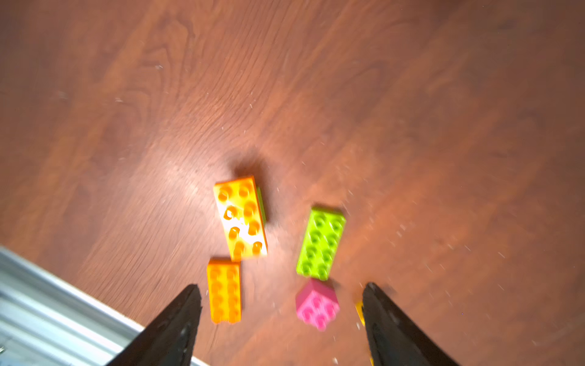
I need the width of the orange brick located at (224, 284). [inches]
Close to 1.2 inches.
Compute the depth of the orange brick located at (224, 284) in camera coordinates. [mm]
Close to 204 millimetres.
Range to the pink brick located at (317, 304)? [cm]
20.1 centimetres.
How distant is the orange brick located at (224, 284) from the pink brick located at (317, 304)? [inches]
Close to 3.7 inches.
